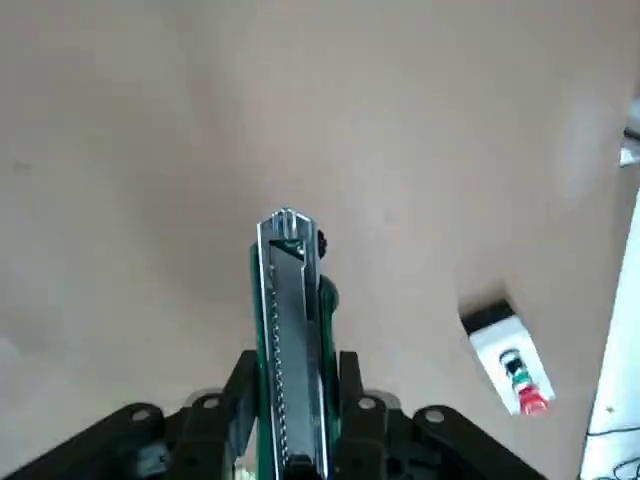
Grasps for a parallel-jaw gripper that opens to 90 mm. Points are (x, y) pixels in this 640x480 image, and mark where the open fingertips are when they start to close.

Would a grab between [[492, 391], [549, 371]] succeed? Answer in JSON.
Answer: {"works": true}

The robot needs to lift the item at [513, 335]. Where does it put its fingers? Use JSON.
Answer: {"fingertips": [[482, 378], [542, 353]]}

